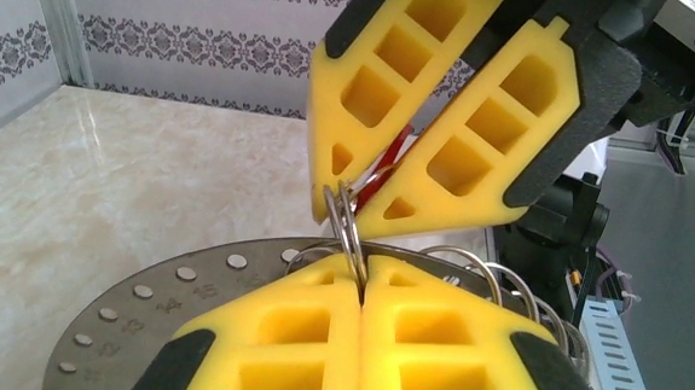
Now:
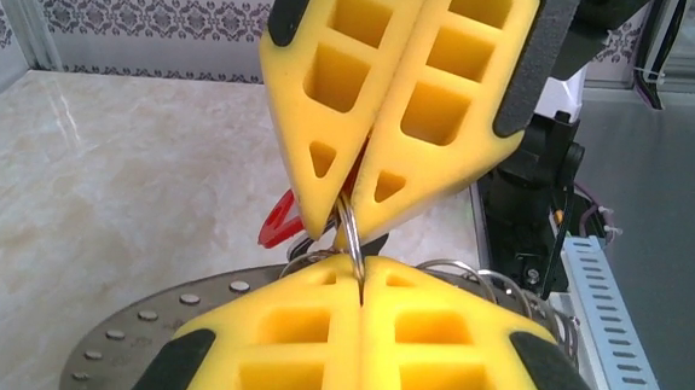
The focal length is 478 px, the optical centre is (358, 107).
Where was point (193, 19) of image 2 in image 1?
[225, 49]
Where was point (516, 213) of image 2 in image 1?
[533, 270]
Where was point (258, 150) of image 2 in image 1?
[277, 183]
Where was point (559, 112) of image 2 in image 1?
[586, 174]
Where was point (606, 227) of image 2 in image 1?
[623, 293]
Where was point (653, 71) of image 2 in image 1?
[676, 135]
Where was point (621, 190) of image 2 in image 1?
[640, 254]
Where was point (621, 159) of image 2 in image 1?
[641, 223]
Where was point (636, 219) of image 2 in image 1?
[654, 286]
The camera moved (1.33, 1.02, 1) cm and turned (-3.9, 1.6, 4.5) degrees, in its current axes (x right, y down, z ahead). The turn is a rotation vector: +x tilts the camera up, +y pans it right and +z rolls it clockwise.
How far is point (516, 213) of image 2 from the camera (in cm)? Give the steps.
Match in image 1: (533, 270)
Lens distortion: small
With the camera's turn undone = (533, 270) rotated by (3.9, -1.6, -4.5) degrees = (525, 220)
Parallax in x = 525 - 516 = 9 px, too small to triangulate
Depth by eye: about 48.5 cm
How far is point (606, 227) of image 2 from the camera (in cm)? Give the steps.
Match in image 1: (623, 293)
Lens distortion: small
With the camera's turn undone = (623, 293) rotated by (3.9, -1.6, -4.5) degrees = (612, 234)
Parallax in y = 234 - 227 = 7 px, too small to triangulate
Depth by eye: about 51.2 cm
